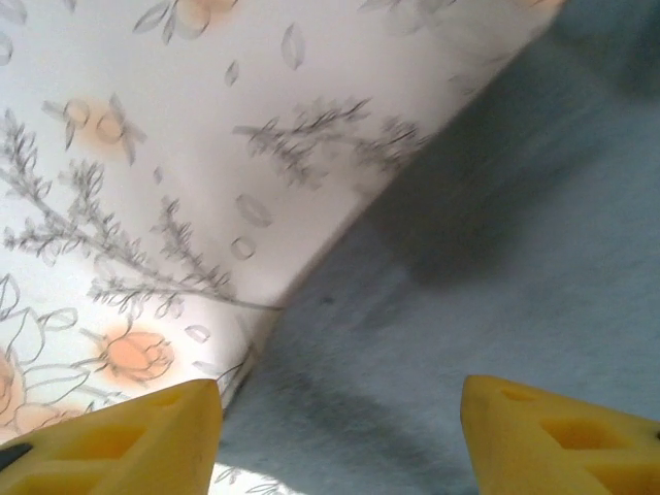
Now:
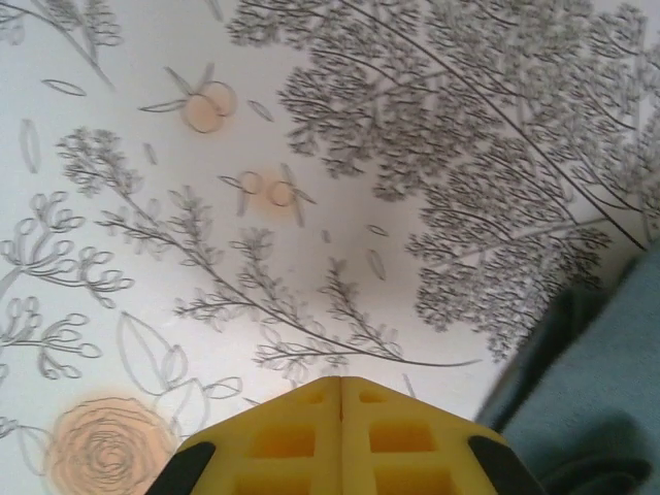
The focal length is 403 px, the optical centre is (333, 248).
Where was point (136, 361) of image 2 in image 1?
out of view
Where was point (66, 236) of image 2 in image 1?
out of view
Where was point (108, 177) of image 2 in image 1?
out of view
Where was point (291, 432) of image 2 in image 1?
on the gripper
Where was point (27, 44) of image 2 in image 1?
out of view
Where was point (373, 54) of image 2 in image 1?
out of view
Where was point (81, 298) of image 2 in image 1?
out of view
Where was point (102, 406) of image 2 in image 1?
out of view
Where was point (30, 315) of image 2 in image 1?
out of view
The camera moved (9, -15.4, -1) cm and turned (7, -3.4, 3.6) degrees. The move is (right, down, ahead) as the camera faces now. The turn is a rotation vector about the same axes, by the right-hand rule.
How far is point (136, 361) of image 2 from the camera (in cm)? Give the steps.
In image 1: out of view, so can't triangulate
Depth by eye ≈ 11.5 cm
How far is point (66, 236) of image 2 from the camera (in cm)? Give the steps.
In image 1: out of view, so can't triangulate
Depth by eye ≈ 11.1 cm
